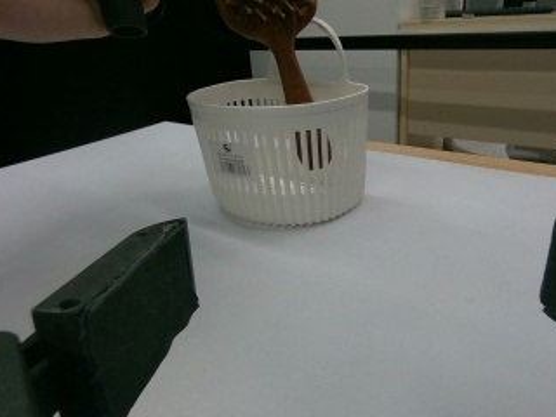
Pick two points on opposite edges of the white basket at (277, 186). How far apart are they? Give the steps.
Physical size ≈ 15.1 cm
Edge pixels: (212, 185), (368, 92)
Apparent size = √((368 - 212)² + (185 - 92)²) = 182 px
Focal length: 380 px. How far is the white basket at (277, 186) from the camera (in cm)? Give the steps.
Depth = focal length · physical size / apparent size = 380 · 15.1 / 182 = 31.5 cm
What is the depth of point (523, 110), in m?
1.30
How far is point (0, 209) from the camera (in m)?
0.38
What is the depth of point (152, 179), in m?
0.43
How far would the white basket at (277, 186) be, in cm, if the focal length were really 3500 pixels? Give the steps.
Depth = focal length · physical size / apparent size = 3500 · 15.1 / 182 = 290.4 cm
